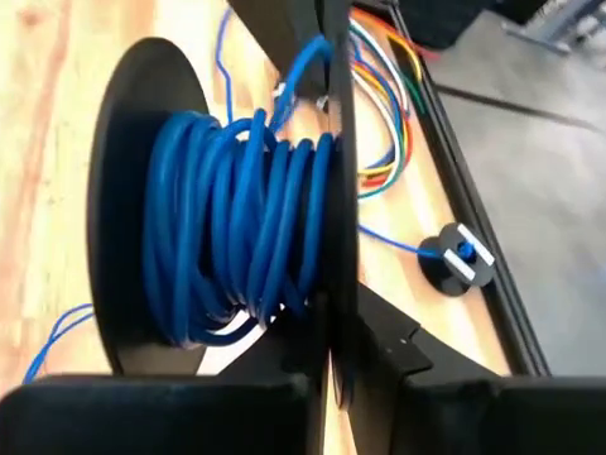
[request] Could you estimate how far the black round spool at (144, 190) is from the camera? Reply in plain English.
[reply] The camera sees the black round spool at (144, 190) at a depth of 3.5 inches.
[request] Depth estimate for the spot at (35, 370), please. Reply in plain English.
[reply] The depth of the spot at (35, 370) is 9.6 inches.
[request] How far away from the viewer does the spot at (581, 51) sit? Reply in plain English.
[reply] Looking through the camera, the spot at (581, 51) is about 122.8 inches away.
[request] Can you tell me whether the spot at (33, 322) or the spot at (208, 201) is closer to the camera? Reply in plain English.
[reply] Looking at the spot at (33, 322) and the spot at (208, 201), the camera sits closer to the spot at (208, 201).
